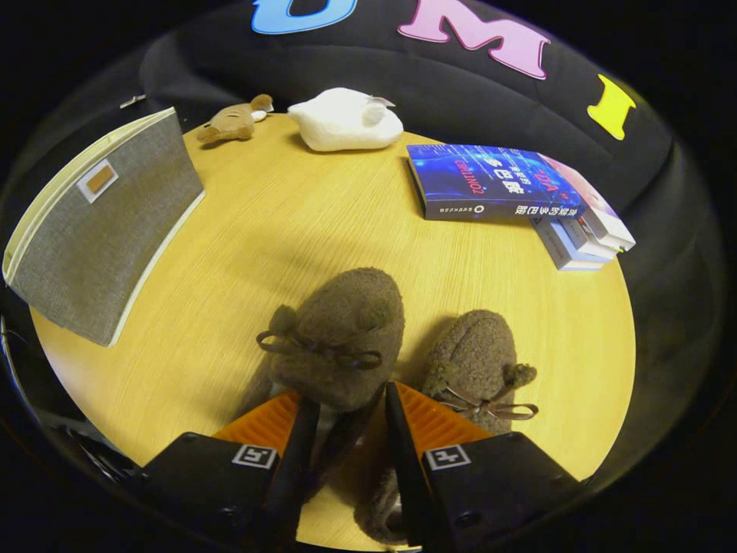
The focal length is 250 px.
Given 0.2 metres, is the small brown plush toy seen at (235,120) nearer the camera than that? no
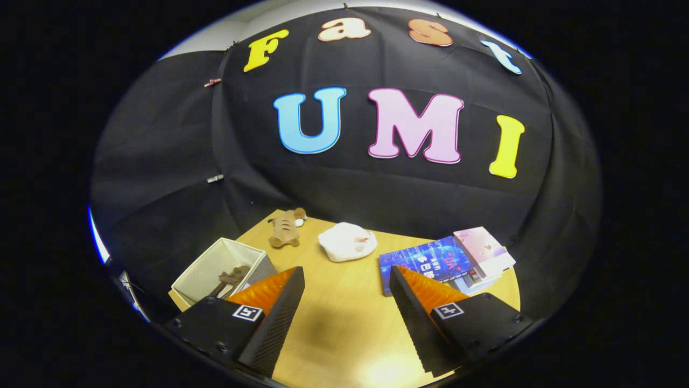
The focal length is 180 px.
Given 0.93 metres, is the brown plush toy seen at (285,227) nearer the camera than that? yes
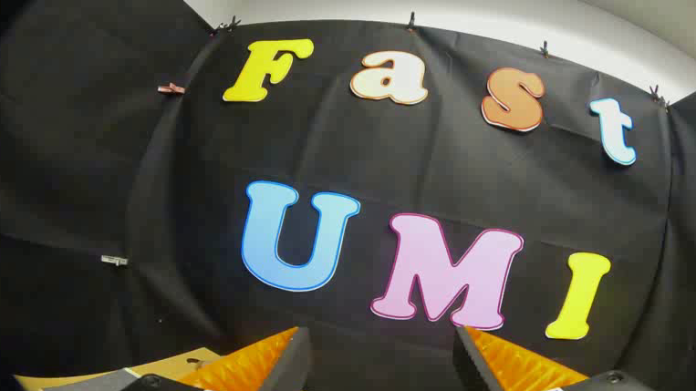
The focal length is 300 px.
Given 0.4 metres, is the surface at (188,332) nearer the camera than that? no
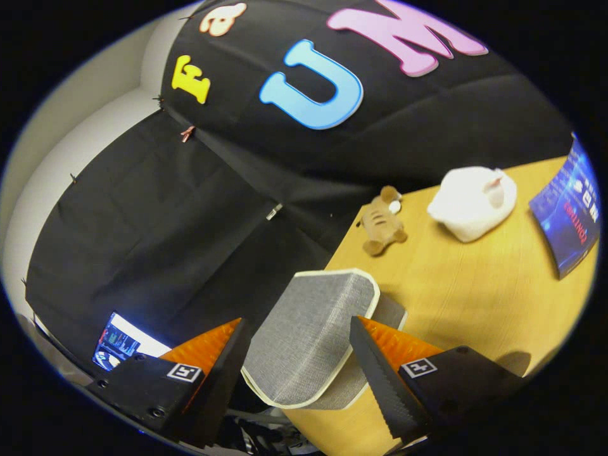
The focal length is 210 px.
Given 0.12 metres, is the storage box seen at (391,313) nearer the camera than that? no
